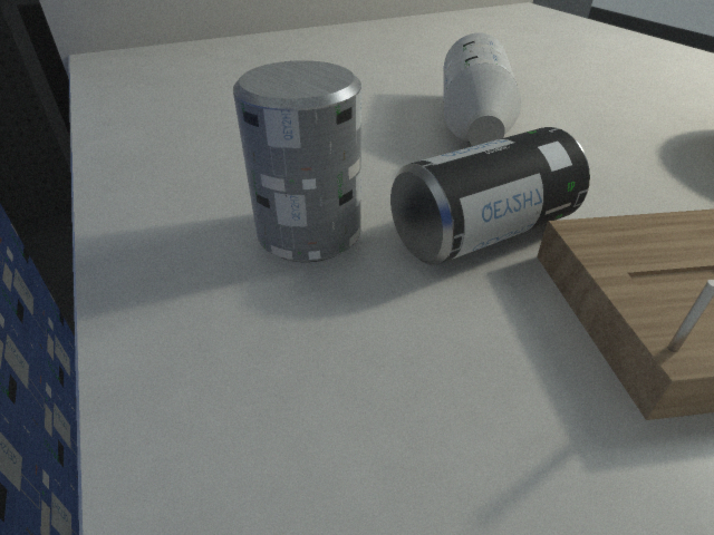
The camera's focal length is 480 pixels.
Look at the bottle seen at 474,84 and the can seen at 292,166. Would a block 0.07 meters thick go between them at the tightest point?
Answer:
yes
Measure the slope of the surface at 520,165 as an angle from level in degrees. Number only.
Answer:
32
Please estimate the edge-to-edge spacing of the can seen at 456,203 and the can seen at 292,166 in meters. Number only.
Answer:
0.02
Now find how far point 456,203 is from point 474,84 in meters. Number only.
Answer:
0.19
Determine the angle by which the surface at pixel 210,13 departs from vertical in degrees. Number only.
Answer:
0
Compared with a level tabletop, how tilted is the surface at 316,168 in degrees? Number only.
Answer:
90
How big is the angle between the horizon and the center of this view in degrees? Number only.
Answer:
39
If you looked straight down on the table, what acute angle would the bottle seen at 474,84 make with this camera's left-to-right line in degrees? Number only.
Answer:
82
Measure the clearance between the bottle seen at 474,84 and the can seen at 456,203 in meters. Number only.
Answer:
0.04
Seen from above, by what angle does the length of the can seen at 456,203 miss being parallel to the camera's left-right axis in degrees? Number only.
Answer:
29
